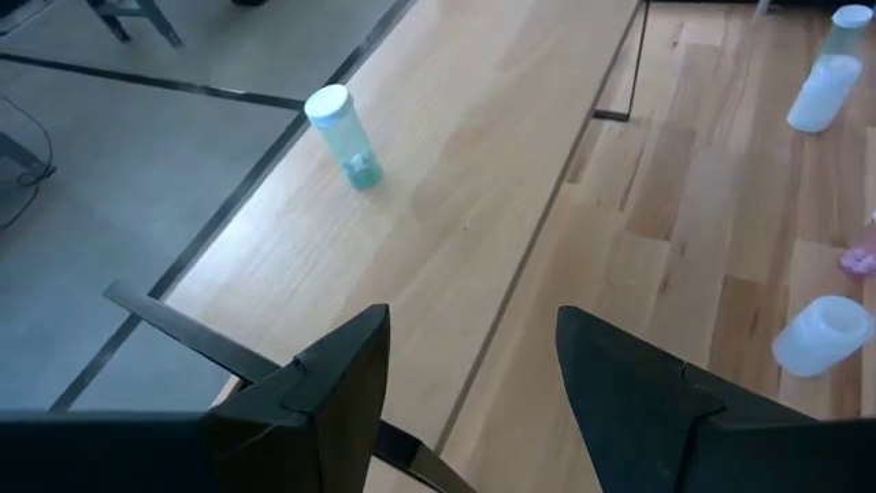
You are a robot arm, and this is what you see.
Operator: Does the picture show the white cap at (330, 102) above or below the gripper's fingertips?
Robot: Above
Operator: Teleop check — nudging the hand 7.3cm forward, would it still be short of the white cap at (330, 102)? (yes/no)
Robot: Yes
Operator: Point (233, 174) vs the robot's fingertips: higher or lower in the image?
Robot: Higher
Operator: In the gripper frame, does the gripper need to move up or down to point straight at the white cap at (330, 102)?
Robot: Up
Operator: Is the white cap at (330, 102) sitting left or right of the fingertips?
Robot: left
